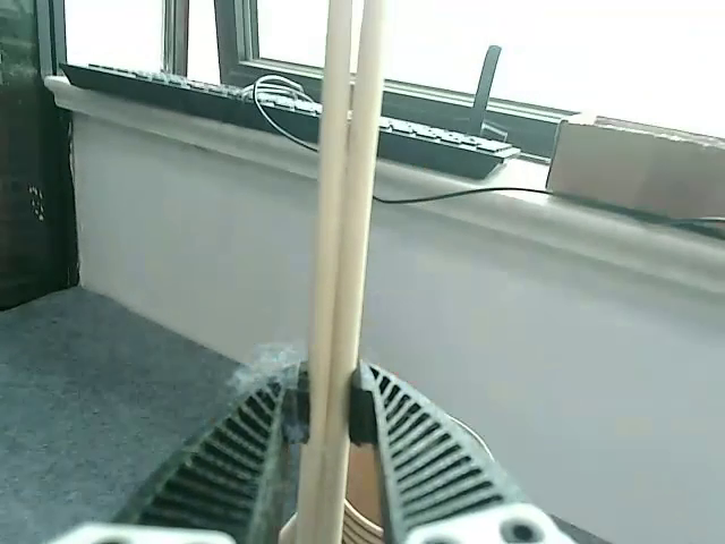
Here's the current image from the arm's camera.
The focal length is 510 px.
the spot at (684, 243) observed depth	35.6 centimeters
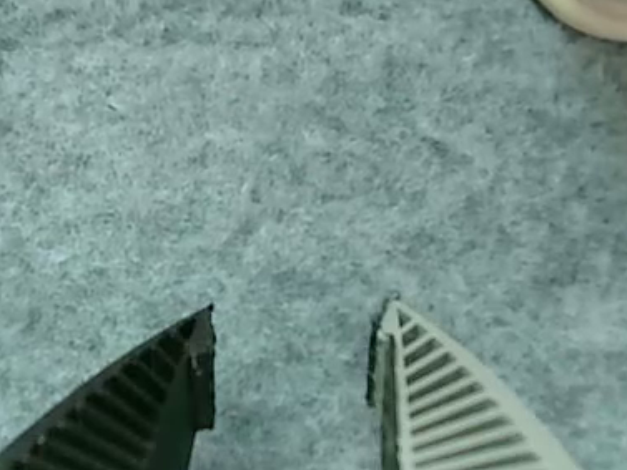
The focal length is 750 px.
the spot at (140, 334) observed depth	12.9 centimeters
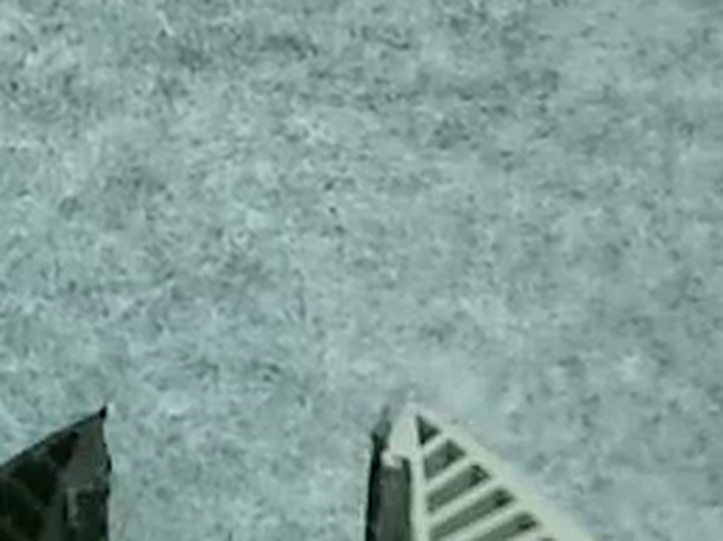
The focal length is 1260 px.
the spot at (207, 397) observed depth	13.8 centimeters
